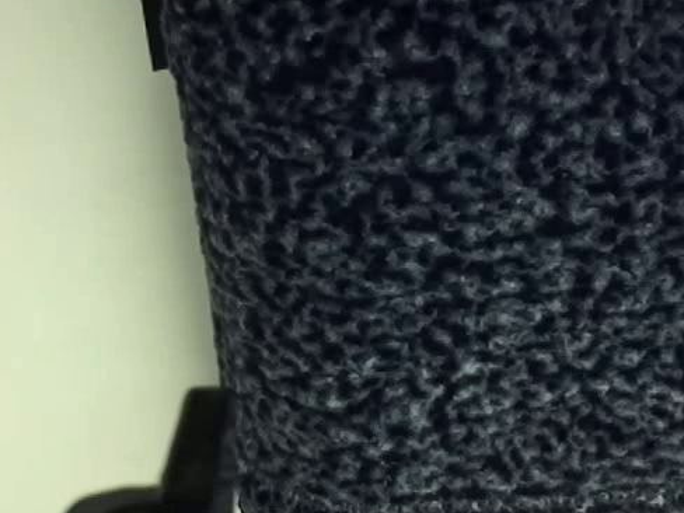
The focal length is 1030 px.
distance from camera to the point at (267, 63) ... 39 centimetres.
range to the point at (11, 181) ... 49 centimetres.
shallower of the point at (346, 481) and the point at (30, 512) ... The point at (346, 481).
